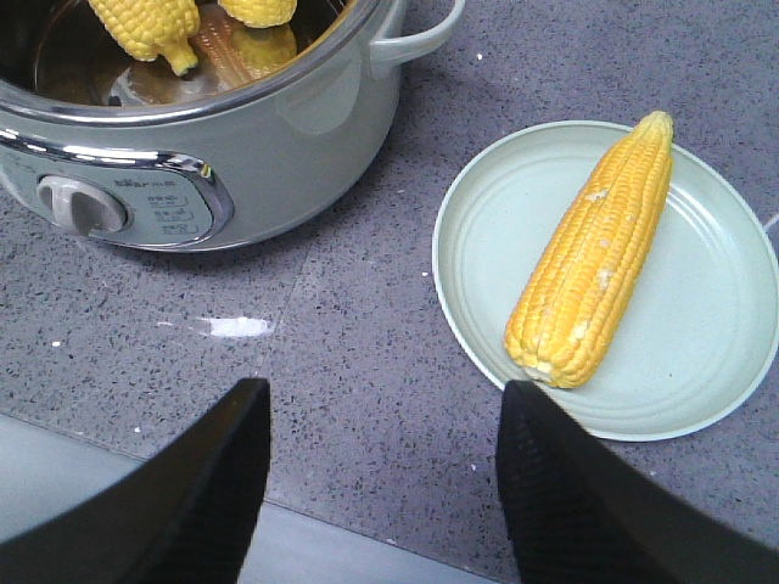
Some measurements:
how far from the electric pot are the gripper tips right now
Use inches. Answer: 7.7 inches
how far from the green plate are the gripper tips right now
Use inches. Answer: 11.2 inches
how far from the corn @ [564, 321] are the gripper tips right now
Use inches. Answer: 8.2 inches
